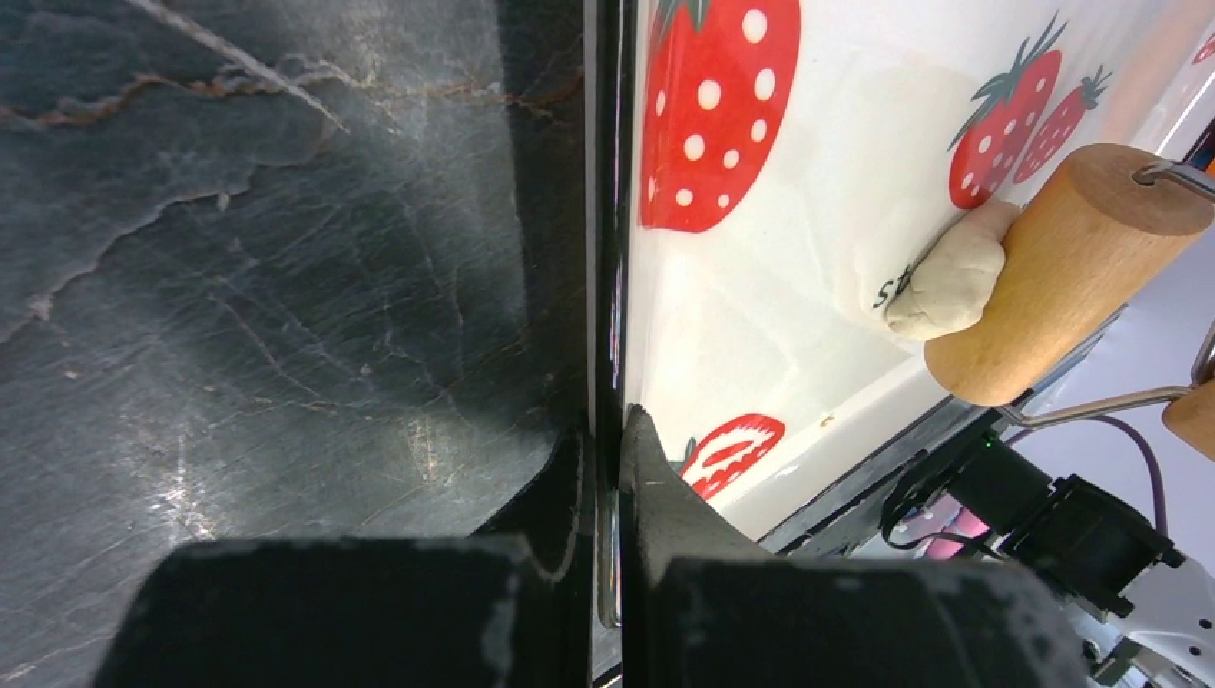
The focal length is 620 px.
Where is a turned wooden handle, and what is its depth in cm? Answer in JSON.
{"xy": [1102, 228], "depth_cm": 17.4}
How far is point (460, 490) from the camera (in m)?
0.138
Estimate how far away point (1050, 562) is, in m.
0.444
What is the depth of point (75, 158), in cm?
6.3
